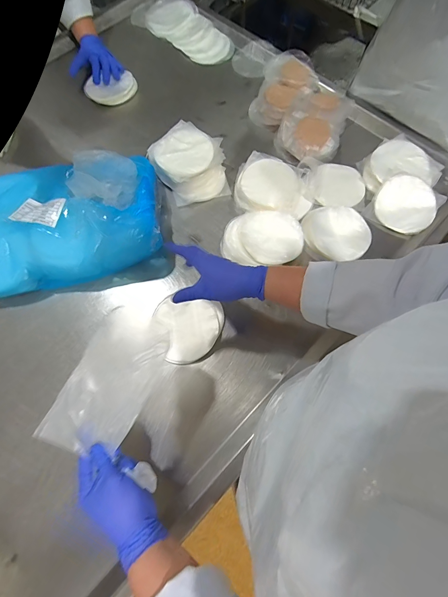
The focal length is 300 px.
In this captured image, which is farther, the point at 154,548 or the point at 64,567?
the point at 64,567

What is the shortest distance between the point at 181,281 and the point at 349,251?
0.342 metres

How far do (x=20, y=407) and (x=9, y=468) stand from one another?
9.6 cm

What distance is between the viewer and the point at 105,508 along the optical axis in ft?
1.194

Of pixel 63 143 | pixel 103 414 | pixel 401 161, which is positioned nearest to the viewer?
pixel 103 414

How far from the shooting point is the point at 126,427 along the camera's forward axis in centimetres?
40.4

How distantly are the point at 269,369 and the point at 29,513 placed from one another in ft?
1.528

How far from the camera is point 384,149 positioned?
0.681m

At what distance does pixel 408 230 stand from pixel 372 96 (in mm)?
352

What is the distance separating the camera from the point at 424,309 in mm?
220

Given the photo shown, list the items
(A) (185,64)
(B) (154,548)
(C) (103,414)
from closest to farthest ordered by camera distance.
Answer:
1. (B) (154,548)
2. (C) (103,414)
3. (A) (185,64)

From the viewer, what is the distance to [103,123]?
0.764m

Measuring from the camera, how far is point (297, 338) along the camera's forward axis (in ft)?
1.904

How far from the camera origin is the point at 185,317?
0.574m

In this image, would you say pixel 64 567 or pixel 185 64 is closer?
pixel 64 567

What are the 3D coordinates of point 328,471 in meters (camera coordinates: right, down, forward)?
(0.057, 0.095, 0.169)

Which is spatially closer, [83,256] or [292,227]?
[83,256]

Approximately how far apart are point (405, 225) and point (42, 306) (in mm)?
761

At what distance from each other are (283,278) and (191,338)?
22.4 cm

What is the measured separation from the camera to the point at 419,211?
0.650 metres

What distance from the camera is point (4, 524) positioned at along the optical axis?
1.635 ft

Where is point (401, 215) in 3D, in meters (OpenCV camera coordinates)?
(0.381, -0.179, 0.649)

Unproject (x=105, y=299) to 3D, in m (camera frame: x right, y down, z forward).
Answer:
(-0.236, 0.001, 0.605)
